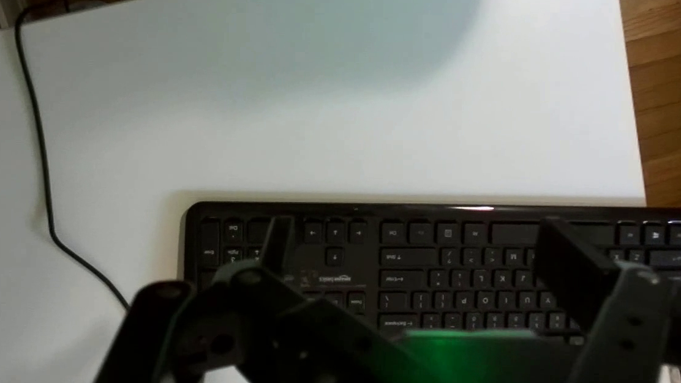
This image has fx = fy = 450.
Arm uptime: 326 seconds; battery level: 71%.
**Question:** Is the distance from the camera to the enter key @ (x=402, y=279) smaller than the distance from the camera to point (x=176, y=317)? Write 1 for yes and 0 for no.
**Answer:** 0

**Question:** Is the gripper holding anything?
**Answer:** No, nothing can be seen held between the gripper's fingers.

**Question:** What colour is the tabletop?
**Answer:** White

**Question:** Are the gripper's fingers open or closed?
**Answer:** The gripper's fingers are open, with a wide gap between them.

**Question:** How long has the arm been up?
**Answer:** The arm has been up for 326 seconds.

